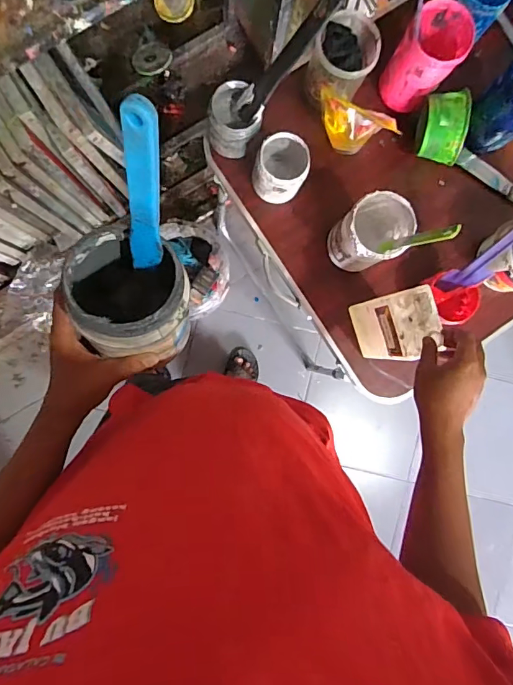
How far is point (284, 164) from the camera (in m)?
0.713
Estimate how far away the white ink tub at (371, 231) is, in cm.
74.5
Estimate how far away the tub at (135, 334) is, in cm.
42.6
